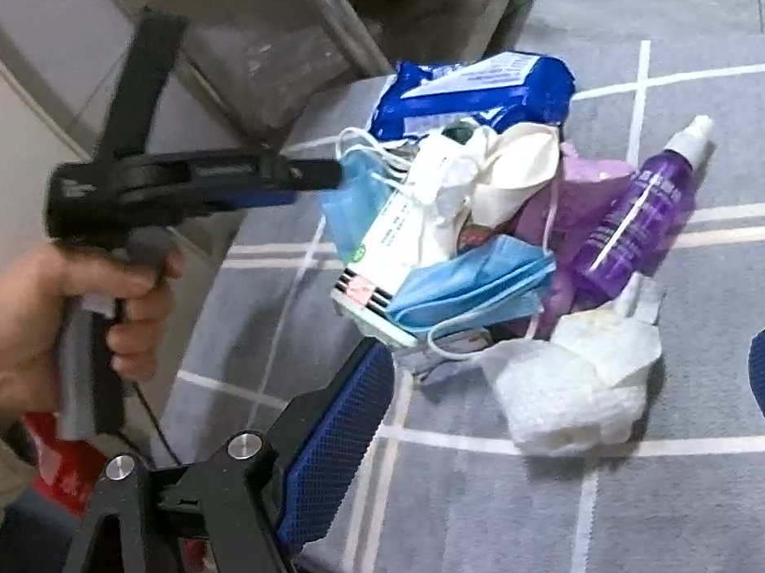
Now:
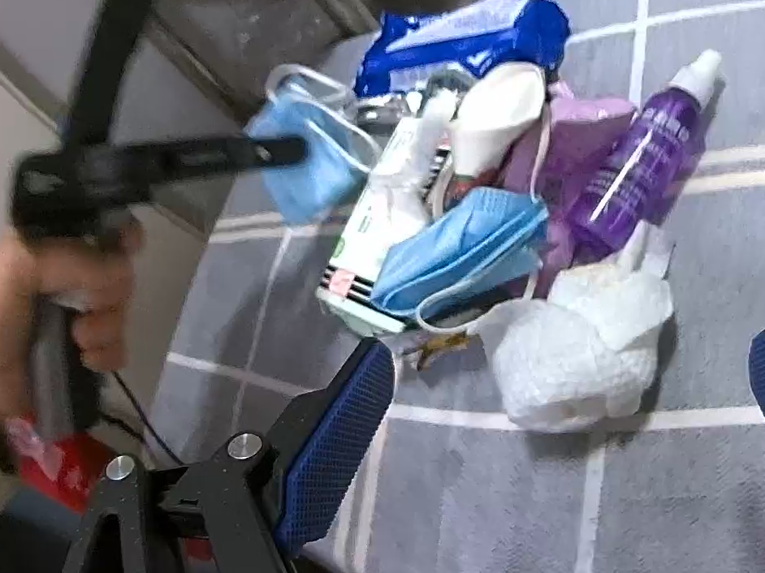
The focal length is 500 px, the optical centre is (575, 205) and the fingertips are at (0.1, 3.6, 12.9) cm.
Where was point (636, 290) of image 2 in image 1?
[629, 334]
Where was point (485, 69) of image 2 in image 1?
[496, 123]
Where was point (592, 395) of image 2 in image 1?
[588, 424]
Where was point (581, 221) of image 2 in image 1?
[582, 271]
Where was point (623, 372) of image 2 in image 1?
[616, 405]
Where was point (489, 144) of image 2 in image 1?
[505, 201]
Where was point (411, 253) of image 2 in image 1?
[428, 280]
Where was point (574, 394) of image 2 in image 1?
[573, 423]
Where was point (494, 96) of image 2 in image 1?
[509, 156]
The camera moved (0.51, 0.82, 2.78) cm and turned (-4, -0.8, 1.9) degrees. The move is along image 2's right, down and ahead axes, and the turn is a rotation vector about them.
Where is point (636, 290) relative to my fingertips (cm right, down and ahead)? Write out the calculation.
Match in image 1: (629, 334)
Lens distortion: small
Without the rotation = (629, 334) rotated by (4, 0.8, -1.9) degrees = (639, 296)
Parallax in y = 296 - 290 = 6 px, too small to triangulate
Depth by eye: about 19.1 cm
Right of the camera = (x - centre x) * depth / focal length = (636 - 575) * 19.1 / 500 = 2.3 cm
Down from the camera = (y - centre y) * depth / focal length = (290 - 205) * 19.1 / 500 = 3.2 cm
Offset = (right, down, depth) - fingertips = (2.3, 3.2, 19.1) - (0.1, 3.6, 12.9) = (2.2, -0.4, 6.2) cm
Between the fingers? no
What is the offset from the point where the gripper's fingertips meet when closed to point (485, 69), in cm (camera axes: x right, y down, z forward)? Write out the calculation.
Match in image 1: (496, 123)
Lens distortion: too large to triangulate
Depth by eye: about 28.8 cm
Right of the camera: about -5.4 cm
Down from the camera: about -8.2 cm
Offset = (right, down, depth) - fingertips = (-5.4, -8.2, 28.8) - (0.1, 3.6, 12.9) = (-5.5, -11.8, 15.9) cm
Between the fingers? no
